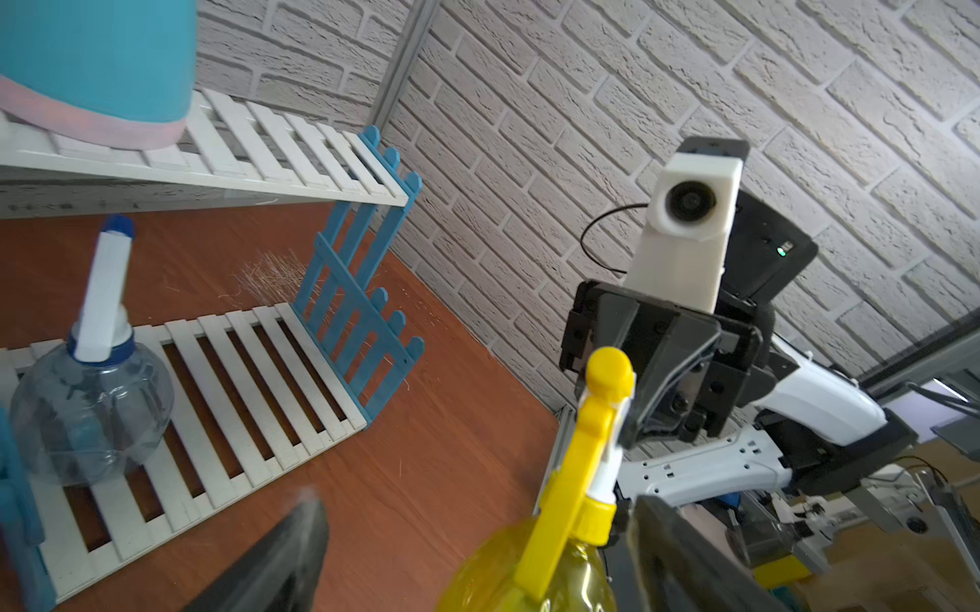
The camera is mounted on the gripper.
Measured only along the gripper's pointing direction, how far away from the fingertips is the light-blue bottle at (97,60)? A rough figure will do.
13 cm
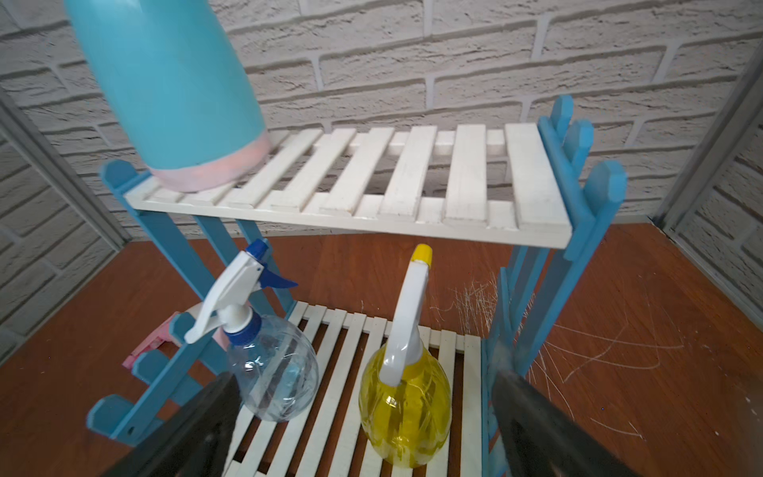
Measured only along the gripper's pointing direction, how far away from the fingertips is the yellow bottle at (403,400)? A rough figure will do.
8 cm
